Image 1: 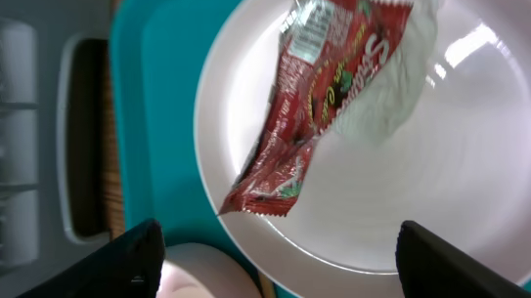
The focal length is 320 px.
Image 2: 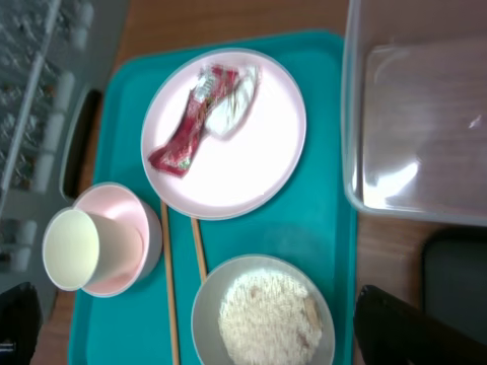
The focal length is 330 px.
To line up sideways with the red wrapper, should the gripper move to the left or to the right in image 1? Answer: right
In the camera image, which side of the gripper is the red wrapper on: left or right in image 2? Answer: left
